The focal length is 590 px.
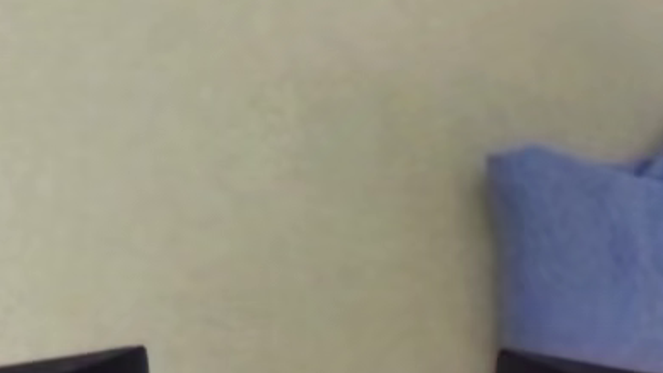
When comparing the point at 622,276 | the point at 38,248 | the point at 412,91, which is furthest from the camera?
the point at 412,91

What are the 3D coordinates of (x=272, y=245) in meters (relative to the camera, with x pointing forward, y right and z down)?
(0.275, -0.028, 0.028)

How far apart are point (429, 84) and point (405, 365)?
0.498 ft

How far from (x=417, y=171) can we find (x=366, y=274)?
6.1 cm

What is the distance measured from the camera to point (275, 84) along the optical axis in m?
0.303

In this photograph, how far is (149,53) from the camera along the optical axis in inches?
11.59

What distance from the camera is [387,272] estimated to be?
11.09 inches

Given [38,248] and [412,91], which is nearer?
[38,248]

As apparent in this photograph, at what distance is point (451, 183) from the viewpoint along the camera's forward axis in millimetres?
304

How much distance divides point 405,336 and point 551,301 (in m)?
0.073

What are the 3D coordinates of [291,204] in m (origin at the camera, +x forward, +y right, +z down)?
(0.283, -0.019, 0.009)

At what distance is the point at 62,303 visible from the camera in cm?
24.6

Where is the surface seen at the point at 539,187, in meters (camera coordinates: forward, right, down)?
(0.275, 0.101, 0.000)

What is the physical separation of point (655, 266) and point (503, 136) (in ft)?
0.368

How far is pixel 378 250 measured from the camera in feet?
0.933

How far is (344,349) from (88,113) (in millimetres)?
171

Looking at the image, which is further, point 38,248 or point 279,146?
point 279,146

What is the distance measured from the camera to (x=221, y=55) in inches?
11.89

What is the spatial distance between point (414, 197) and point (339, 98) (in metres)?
0.065

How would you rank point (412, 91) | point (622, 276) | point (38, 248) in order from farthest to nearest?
1. point (412, 91)
2. point (622, 276)
3. point (38, 248)

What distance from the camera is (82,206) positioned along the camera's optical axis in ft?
0.861

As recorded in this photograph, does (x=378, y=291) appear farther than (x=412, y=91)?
No

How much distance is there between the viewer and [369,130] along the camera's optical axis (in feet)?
0.999
